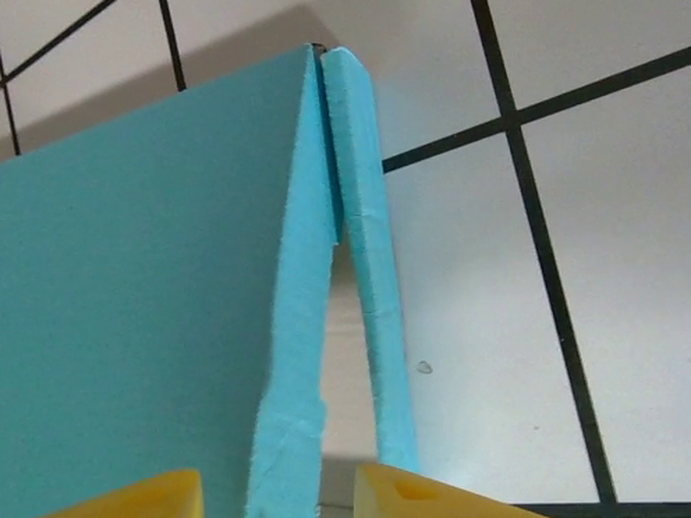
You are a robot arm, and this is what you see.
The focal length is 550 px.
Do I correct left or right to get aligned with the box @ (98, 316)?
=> left
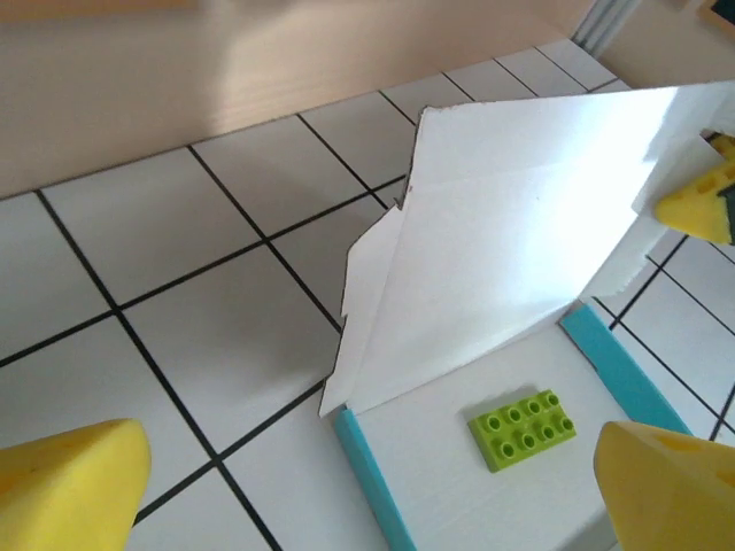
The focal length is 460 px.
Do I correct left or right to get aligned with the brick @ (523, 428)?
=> right
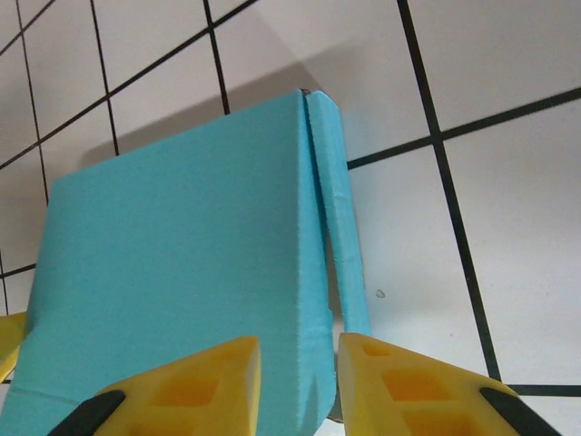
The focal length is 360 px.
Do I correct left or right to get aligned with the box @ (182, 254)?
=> left
